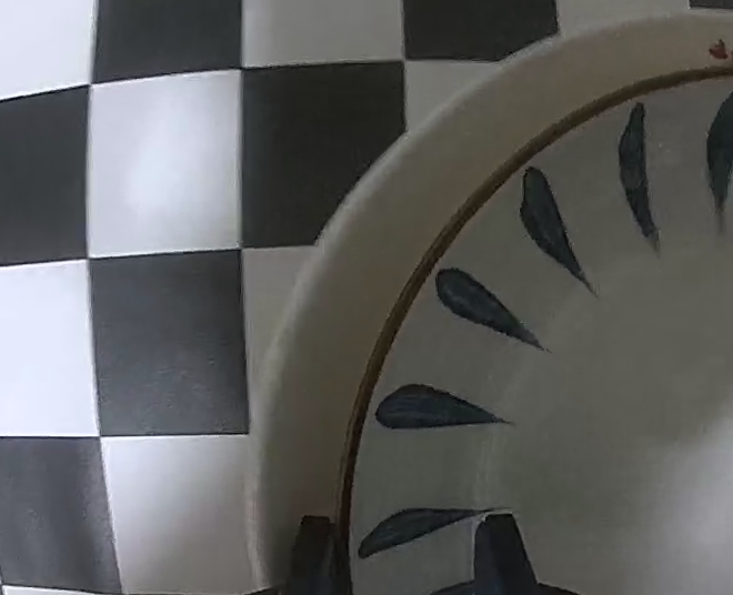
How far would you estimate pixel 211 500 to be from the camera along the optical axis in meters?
0.163

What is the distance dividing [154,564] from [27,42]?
0.467 ft

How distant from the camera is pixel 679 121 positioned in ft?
0.389

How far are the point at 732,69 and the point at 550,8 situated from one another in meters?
0.059

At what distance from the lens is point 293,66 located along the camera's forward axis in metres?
0.158

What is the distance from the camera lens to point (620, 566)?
5.55 inches

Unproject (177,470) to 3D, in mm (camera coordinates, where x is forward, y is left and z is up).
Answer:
(162, 48, -42)

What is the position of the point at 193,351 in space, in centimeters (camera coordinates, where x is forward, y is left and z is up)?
(16.1, 4.2, -1.3)

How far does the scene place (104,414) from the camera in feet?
0.529

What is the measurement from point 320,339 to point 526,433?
5.1cm

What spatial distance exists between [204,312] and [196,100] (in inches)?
2.04

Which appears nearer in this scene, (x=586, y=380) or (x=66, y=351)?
(x=586, y=380)

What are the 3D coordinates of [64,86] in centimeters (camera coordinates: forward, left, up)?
(15.8, 7.7, 5.5)

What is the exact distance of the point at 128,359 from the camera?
0.161 metres

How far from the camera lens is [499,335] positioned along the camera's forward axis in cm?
12.9

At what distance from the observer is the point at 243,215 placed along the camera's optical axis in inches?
6.29

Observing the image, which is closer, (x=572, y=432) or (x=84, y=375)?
(x=572, y=432)

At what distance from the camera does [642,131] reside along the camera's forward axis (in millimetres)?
119

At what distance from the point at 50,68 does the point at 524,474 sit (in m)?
0.153

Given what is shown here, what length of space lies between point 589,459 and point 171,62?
0.136 meters

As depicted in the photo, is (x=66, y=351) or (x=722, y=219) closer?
(x=722, y=219)
